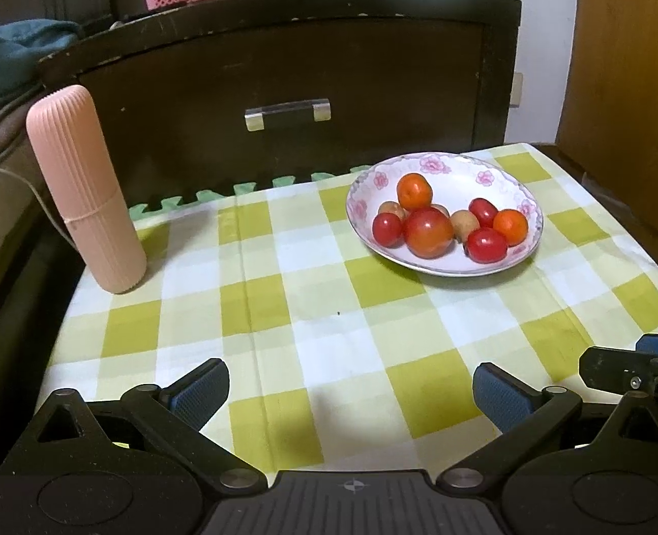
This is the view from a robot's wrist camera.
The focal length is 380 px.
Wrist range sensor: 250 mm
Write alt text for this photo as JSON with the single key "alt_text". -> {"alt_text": "A gripper facing a table with a checked cloth, a floral plate of assorted fruit and a pink ribbed container."}
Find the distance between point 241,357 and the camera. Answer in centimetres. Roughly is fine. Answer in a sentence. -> Point 241,357 sits about 27 cm away.
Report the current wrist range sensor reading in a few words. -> 250 mm
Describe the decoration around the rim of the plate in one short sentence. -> The rim is decorated with pink flowers.
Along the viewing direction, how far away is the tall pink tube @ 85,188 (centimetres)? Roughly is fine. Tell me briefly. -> About 25 cm.
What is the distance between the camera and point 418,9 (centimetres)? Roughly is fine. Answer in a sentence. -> The depth is 33 cm.
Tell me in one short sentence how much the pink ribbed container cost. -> The photo can't tell me what the container cost.
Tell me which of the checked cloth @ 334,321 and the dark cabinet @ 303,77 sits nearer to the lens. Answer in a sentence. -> The checked cloth is in front.
